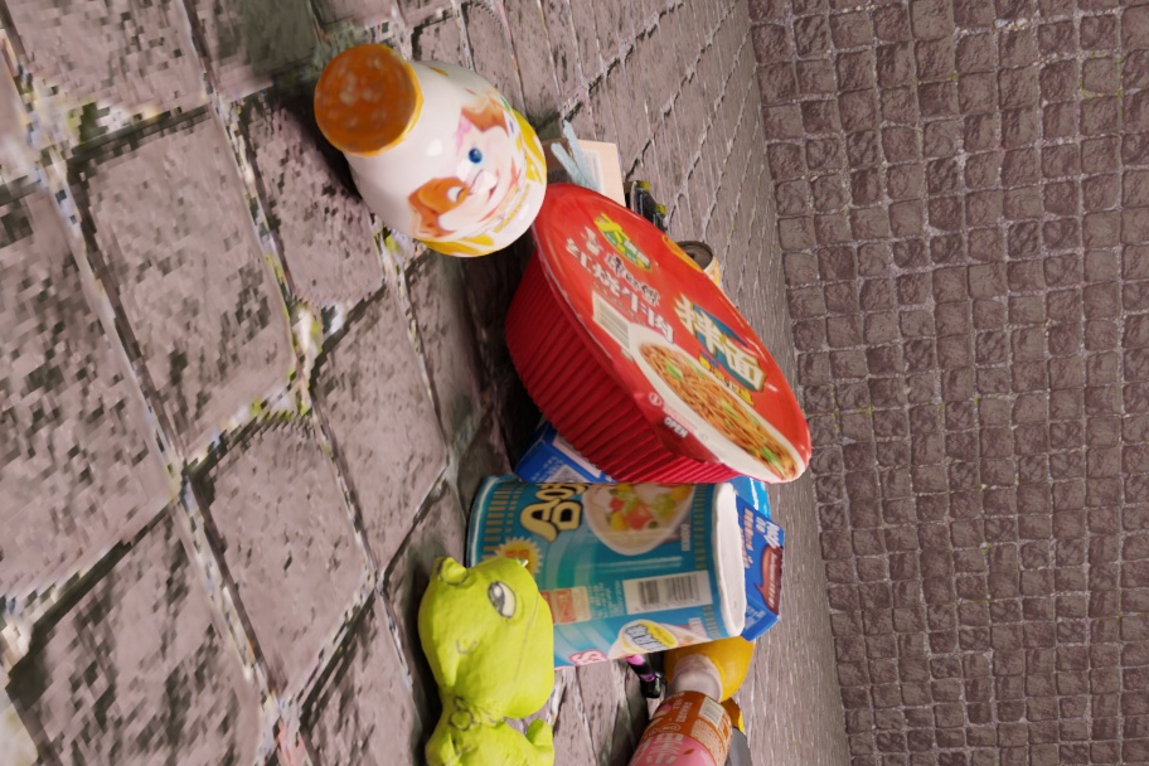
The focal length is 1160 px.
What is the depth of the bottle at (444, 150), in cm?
41.2
